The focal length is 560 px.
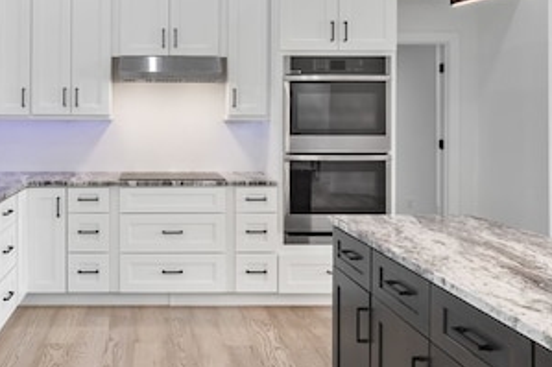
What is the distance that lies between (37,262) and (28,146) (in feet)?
3.48

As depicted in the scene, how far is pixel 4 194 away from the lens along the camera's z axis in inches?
122

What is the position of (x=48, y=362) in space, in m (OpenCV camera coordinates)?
(-1.28, 1.01, 3.05)

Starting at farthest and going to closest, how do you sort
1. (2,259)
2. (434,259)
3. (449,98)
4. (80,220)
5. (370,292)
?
(449,98) > (80,220) > (2,259) > (370,292) > (434,259)

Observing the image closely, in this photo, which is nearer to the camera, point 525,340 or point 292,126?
point 525,340

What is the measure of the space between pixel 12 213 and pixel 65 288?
77 cm

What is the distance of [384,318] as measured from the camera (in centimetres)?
226

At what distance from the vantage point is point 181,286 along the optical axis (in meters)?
4.11

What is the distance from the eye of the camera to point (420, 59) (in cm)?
638

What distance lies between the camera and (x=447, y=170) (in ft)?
18.9

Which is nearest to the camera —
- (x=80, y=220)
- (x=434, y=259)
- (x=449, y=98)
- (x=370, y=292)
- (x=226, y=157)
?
(x=434, y=259)

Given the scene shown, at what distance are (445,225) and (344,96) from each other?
72.2 inches

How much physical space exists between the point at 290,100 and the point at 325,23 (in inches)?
24.9

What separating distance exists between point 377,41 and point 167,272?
229 centimetres

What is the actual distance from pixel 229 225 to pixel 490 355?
267 cm

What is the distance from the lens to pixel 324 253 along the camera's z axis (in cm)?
431

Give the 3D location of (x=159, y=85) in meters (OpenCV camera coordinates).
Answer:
(-0.96, -0.81, 4.46)

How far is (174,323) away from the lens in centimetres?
381

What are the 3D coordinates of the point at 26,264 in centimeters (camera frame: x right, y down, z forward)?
(-177, 59, 376)

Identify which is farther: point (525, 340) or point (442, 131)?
point (442, 131)

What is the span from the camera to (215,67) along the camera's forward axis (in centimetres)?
410

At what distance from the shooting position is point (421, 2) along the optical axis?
5.46 metres
